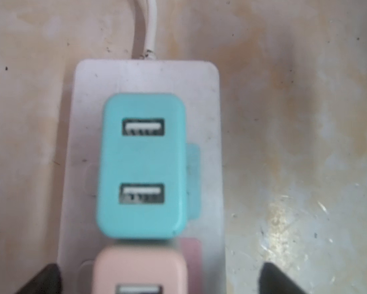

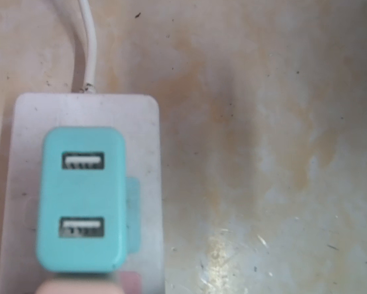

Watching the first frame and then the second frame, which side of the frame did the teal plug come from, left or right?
Right.

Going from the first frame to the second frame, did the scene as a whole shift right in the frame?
No.

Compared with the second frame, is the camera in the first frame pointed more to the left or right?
Left.

